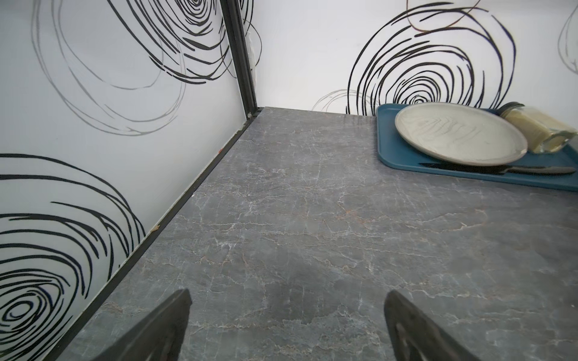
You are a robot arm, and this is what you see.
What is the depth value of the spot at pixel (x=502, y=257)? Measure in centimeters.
24.2 cm

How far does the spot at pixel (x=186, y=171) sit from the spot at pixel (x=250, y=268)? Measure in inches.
10.0 in

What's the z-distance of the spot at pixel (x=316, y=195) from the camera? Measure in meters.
0.328 m

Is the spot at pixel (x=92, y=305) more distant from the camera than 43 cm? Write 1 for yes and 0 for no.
0

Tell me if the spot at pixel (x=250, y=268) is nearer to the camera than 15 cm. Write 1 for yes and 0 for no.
0

